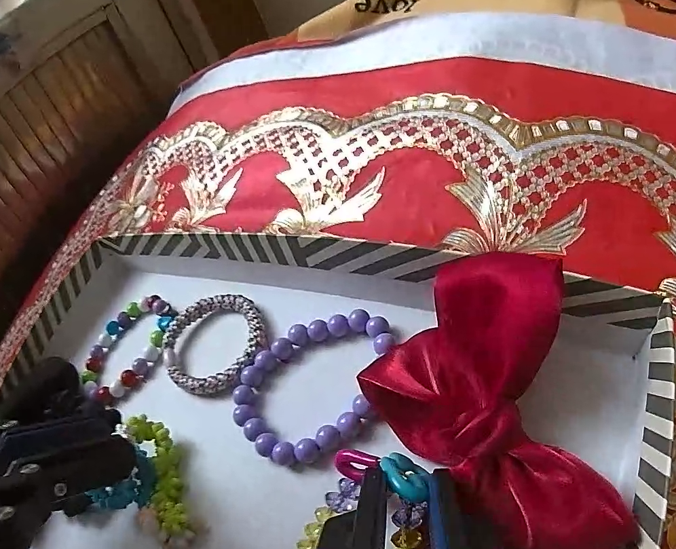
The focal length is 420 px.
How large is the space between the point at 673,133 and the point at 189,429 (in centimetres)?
28.7

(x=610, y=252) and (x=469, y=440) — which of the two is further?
(x=610, y=252)

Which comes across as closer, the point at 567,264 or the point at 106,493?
the point at 106,493

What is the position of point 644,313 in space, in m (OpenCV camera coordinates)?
(0.102, 0.008, 0.114)

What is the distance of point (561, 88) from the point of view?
19.8 cm

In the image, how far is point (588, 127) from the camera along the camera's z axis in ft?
0.61

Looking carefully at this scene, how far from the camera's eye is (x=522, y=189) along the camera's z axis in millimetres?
191

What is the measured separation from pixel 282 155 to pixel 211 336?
130mm

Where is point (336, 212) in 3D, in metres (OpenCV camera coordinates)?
(-0.001, -0.035, 0.235)

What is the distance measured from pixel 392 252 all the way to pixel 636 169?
0.446 ft

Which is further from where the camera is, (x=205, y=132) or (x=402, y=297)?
(x=205, y=132)

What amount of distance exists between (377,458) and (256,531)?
0.06 meters

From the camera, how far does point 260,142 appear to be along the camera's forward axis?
0.29m

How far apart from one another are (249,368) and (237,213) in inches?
5.11

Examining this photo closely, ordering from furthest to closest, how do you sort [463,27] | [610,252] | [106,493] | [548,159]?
[463,27], [548,159], [610,252], [106,493]

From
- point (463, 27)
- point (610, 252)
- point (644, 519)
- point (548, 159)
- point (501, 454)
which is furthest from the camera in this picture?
point (463, 27)

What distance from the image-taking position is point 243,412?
0.16 meters

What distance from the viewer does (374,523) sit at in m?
0.08

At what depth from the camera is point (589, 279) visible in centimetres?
12.0

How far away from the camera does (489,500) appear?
3.78 inches

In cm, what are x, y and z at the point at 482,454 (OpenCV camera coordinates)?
(4.1, 5.1, 10.7)

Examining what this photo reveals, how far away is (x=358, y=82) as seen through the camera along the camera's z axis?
0.895 feet

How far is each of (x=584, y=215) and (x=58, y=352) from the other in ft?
1.06
